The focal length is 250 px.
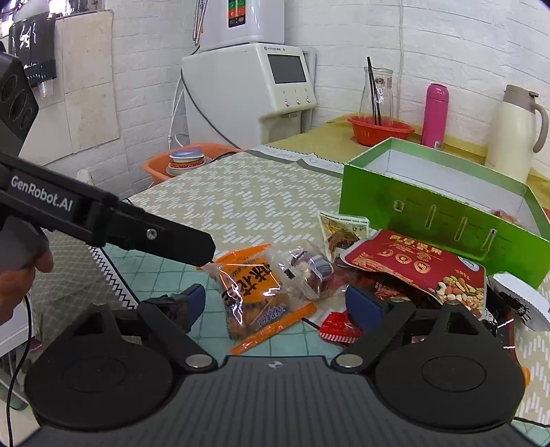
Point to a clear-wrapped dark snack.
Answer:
[308, 271]

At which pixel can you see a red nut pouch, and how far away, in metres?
(422, 261), 0.193 metres

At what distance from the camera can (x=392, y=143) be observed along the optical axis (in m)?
0.421

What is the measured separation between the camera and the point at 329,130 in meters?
0.743

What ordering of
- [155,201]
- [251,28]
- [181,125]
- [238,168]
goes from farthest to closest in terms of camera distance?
[181,125]
[251,28]
[238,168]
[155,201]

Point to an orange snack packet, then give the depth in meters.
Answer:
(250, 296), 0.173 meters

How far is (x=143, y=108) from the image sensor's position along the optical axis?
0.845 m

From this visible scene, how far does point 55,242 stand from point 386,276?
1.337ft

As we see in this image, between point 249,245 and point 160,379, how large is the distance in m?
0.230

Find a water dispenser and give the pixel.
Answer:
[248,89]

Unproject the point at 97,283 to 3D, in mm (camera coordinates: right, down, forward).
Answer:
(-187, 62, 216)

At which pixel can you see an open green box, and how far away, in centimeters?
[429, 213], 23.6 centimeters

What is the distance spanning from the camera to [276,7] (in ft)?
1.960

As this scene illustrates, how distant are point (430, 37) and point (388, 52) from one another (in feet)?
0.484

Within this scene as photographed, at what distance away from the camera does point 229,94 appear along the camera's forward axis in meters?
0.734

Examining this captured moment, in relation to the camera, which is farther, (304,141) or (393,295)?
(304,141)

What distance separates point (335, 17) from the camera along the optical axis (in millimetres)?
614

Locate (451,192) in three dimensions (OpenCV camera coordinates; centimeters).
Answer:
(31.6, -5.6, 38.0)

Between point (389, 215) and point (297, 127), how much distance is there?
68.3cm

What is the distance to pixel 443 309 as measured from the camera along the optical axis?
0.253 feet

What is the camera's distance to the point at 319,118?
844mm
